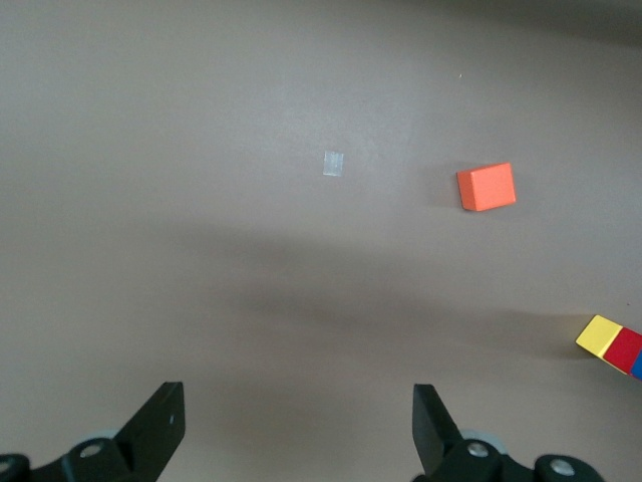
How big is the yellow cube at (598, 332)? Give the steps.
Physical size ≈ 4.9 cm
Endpoints: (589, 350), (607, 319)
Size in pixels = √((607 - 589)² + (350 - 319)²) = 36 px
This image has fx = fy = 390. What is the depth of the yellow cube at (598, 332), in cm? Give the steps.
Distance = focal length × physical size / size in pixels = 390 × 4.9 / 36 = 53.1 cm
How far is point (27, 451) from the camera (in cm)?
57.2
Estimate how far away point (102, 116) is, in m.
0.487
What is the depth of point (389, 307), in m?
0.538
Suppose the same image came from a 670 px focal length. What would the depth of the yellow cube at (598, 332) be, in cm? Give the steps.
Distance = focal length × physical size / size in pixels = 670 × 4.9 / 36 = 91.2 cm
